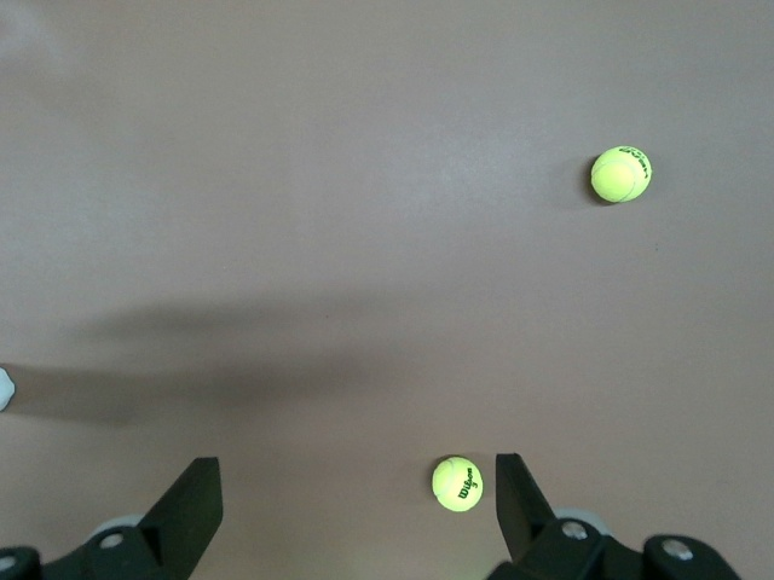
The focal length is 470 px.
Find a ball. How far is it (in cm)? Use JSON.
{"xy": [622, 172], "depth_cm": 54.2}
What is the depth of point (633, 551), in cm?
10.6
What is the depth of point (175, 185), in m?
0.617
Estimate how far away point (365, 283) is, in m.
0.630
